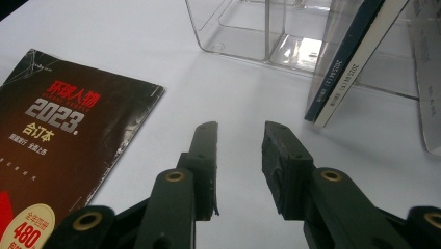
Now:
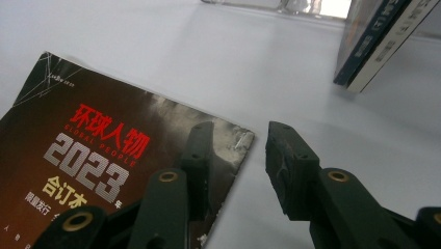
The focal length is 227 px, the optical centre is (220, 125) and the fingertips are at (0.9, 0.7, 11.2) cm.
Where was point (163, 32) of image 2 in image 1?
[170, 72]
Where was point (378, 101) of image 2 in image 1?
[337, 134]
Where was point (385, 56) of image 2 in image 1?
[335, 103]
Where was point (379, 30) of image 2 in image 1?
[329, 86]
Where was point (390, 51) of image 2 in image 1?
[338, 99]
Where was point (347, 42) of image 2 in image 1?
[313, 89]
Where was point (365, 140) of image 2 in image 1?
[328, 163]
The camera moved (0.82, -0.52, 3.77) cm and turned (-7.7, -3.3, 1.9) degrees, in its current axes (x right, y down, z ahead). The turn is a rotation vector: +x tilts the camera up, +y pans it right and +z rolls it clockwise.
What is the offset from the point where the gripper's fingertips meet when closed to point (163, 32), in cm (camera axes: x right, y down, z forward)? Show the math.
In image 1: (170, 72)
Lens distortion: small
Corrected for the turn = (170, 72) rotated by (7.7, 3.3, -1.9) degrees = (180, 41)
Shift in x = 180 - 163 = 17 px
Pixels from centre = 180 - 220 = -40 px
Depth = (focal length × move right - pixels from centre × move ahead) / shift = (227 × 0.82 - (-40) × 3.77) / 17 = (186.14 - (-150.8)) / 17 = 336.94 / 17 = 19.8 cm
Right of the camera = (x - centre x) × depth / focal length = (163 - 220) × 19.8 / 227 = -5.0 cm
Down from the camera = (y - centre y) × depth / focal length = (32 - 125) × 19.8 / 227 = -8.1 cm
Offset = (right, down, depth) - fingertips = (-5.0, -8.1, 19.8) - (0.9, 0.7, 11.2) = (-5.9, -8.8, 8.6) cm
Would the fingertips close on that exact spot? no
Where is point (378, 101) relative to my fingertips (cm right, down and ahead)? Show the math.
In image 1: (337, 134)
Lens distortion: small
Corrected for the turn = (337, 134) rotated by (7.7, 3.3, -1.9) degrees = (354, 99)
Shift in x = 354 - 378 = -24 px
Pixels from centre = 354 - 220 = 134 px
Depth = (focal length × move right - pixels from centre × move ahead) / shift = (227 × 0.82 - 134 × 3.77) / (-24) = (186.14 - 505.18) / (-24) = -319.04 / (-24) = 13.3 cm
Right of the camera = (x - centre x) × depth / focal length = (378 - 220) × 13.3 / 227 = 9.3 cm
Down from the camera = (y - centre y) × depth / focal length = (101 - 125) × 13.3 / 227 = -1.4 cm
Offset = (right, down, depth) - fingertips = (9.3, -1.4, 13.3) - (0.9, 0.7, 11.2) = (8.4, -2.1, 2.1) cm
Would the fingertips close on that exact spot? no
